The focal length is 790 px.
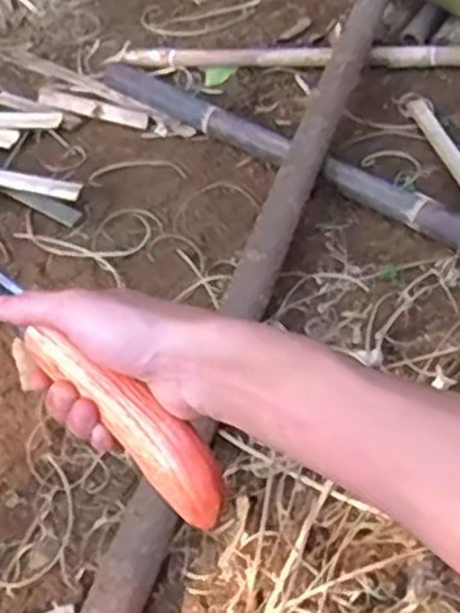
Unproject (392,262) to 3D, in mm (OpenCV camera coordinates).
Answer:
(236, -65, 1134)

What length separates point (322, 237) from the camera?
115.8 centimetres

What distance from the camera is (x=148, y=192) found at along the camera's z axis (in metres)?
1.23

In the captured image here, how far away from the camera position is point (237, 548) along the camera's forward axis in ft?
2.92

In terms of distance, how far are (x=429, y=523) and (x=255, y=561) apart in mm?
535

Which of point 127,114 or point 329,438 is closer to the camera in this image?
point 329,438

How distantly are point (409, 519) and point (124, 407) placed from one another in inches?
6.22

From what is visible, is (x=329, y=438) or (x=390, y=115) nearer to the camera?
(x=329, y=438)

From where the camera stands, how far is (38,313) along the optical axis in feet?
1.44

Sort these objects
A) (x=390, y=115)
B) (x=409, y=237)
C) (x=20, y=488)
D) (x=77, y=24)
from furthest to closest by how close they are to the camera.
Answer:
(x=77, y=24) → (x=390, y=115) → (x=409, y=237) → (x=20, y=488)

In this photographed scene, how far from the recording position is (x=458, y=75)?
1.34m

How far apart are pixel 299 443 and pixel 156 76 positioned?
3.500 feet

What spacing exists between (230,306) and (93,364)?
60.3 cm

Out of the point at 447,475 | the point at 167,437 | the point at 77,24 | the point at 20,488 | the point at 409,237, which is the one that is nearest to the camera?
the point at 447,475

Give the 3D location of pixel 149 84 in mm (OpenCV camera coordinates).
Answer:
(-138, -383, 1339)

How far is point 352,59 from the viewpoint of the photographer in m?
1.25

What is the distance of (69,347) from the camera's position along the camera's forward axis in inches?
17.61

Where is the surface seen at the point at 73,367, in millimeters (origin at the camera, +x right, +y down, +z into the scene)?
(-86, 33, 448)

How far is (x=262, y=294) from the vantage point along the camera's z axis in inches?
40.49

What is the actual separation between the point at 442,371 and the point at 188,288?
1.209 ft

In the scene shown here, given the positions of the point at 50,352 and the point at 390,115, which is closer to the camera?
the point at 50,352

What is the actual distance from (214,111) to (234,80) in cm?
13.2

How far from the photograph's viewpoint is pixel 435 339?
1.04 m
